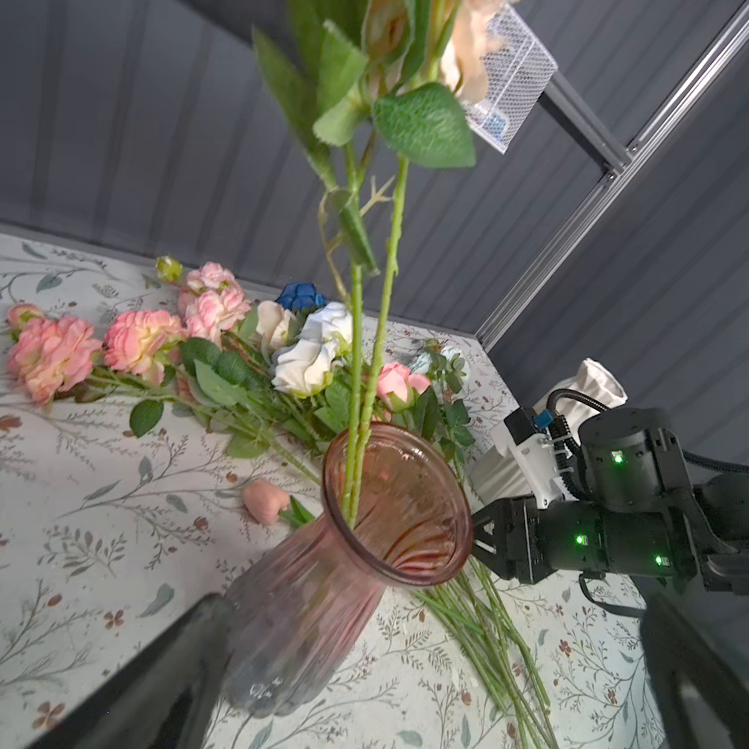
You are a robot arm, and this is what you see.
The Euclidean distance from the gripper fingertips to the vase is 18.9cm.
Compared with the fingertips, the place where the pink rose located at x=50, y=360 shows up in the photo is higher.
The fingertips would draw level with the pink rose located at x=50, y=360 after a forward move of 24.7cm.
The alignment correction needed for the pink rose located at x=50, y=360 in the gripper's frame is 30.4cm left and 5.2cm down.
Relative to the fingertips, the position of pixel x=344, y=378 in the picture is higher.
